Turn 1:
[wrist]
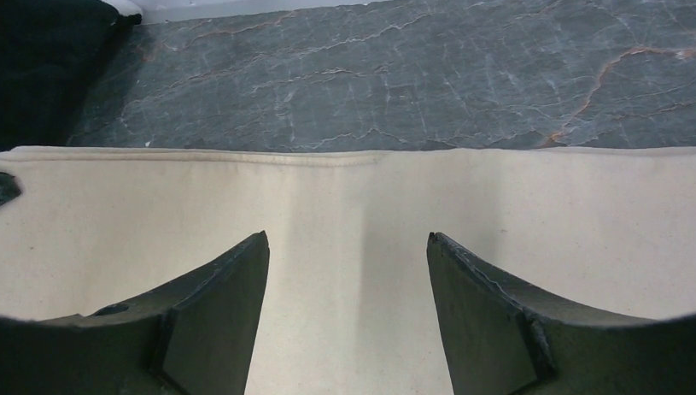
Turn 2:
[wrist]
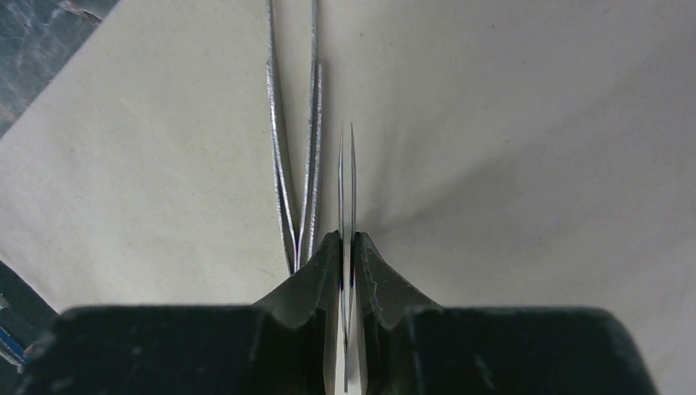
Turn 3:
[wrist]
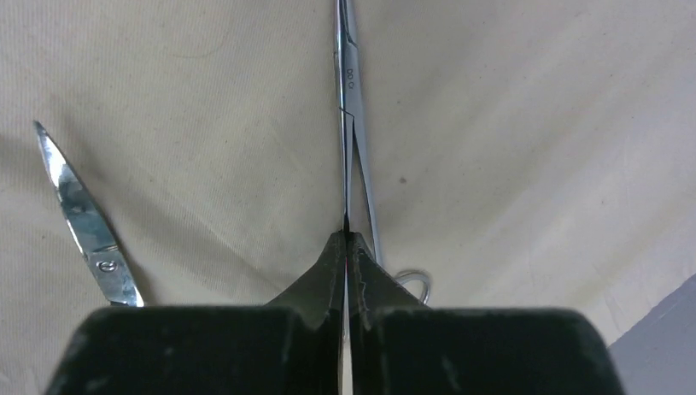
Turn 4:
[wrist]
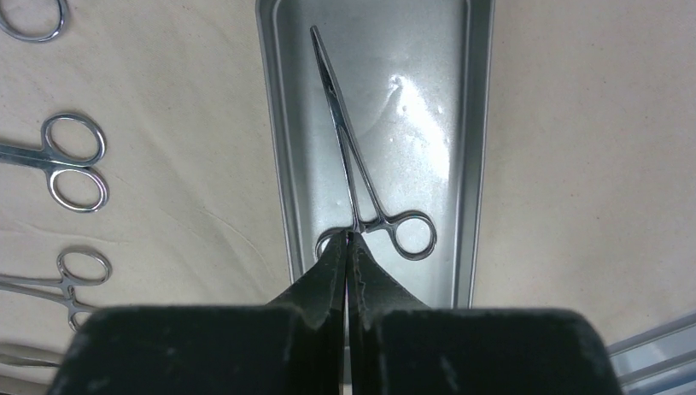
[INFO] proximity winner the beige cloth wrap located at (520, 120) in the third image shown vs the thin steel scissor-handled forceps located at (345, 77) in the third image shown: The thin steel scissor-handled forceps
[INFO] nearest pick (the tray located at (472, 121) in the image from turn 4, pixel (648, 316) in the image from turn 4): The tray located at (472, 121) in the image from turn 4
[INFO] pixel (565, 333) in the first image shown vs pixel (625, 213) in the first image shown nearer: Pixel (565, 333) in the first image shown
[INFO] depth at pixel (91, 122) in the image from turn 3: 4.0 in
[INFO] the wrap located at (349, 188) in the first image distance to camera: 10.1 in
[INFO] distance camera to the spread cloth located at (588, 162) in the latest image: 7.2 in
